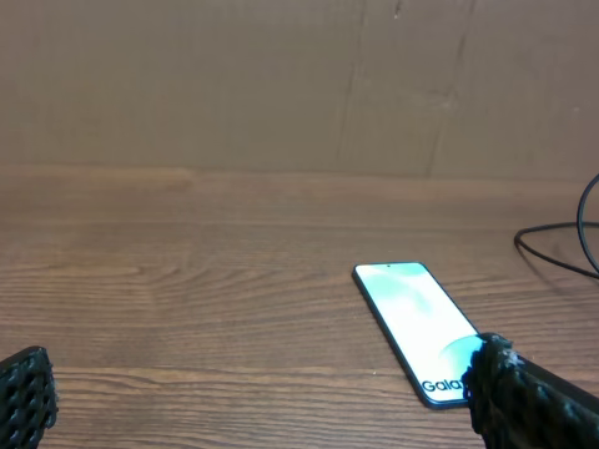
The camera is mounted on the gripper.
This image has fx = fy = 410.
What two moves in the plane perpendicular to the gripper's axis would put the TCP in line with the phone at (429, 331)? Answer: 14.8 cm to the right; 15.1 cm down.
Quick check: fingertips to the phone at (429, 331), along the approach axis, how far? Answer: ~18.9 cm.
